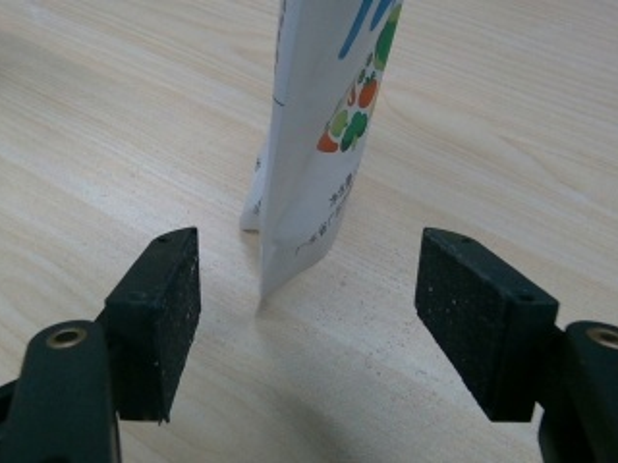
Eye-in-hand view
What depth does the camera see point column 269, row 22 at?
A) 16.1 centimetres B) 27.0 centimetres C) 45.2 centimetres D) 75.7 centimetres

B) 27.0 centimetres

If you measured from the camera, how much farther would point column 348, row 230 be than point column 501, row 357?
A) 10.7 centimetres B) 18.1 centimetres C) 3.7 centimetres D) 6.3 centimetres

A) 10.7 centimetres

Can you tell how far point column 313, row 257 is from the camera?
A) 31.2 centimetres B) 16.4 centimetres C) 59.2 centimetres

B) 16.4 centimetres

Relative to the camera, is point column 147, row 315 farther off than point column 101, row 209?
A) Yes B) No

B) No

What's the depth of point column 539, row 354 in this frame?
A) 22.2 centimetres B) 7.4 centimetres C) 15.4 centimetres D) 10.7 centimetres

B) 7.4 centimetres

